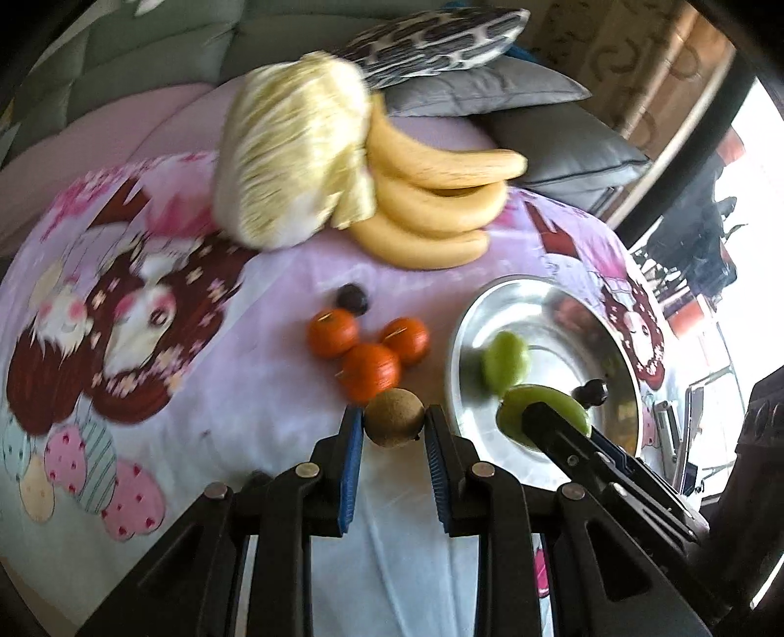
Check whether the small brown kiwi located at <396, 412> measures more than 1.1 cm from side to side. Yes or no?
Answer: Yes.
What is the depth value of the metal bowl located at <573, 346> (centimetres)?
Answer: 28.5 cm.
